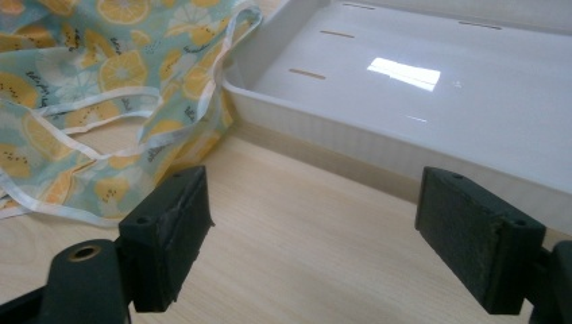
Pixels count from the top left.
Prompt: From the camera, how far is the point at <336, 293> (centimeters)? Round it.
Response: I'd say 16 cm.

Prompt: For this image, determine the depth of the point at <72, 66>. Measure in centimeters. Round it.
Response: It's roughly 29 cm from the lens.

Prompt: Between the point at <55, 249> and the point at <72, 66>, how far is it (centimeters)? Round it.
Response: Looks like 19 cm.

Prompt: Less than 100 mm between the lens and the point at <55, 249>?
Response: Nope.

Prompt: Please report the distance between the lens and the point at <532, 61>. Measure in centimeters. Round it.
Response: About 23 cm from the camera.

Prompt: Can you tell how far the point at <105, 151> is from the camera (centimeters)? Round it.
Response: Estimated at 24 cm.

